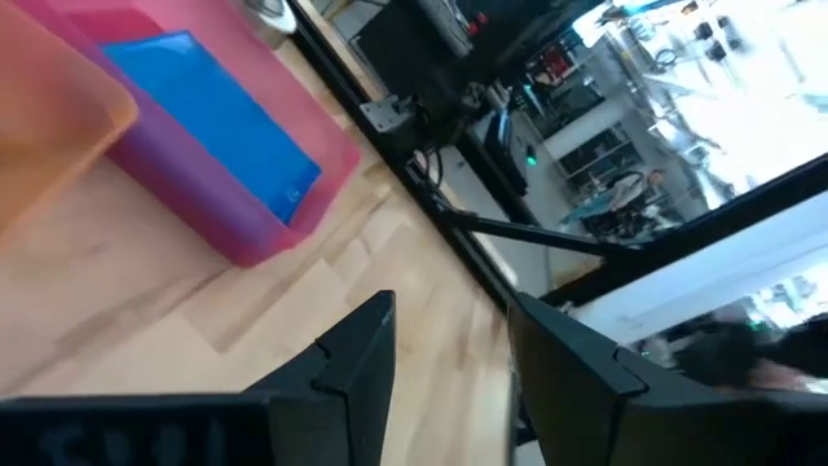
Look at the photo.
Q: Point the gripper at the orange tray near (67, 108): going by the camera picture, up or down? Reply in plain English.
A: Camera frame says up.
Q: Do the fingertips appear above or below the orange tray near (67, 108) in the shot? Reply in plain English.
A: In the shot, the fingertips are below the orange tray near (67, 108).
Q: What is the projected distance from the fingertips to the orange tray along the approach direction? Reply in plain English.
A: Roughly 173 mm ahead of the tips.
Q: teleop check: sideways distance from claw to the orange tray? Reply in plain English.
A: 229 mm to the left, more or less.
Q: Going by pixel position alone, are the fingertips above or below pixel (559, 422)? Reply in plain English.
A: In the photo, the fingertips are above pixel (559, 422).
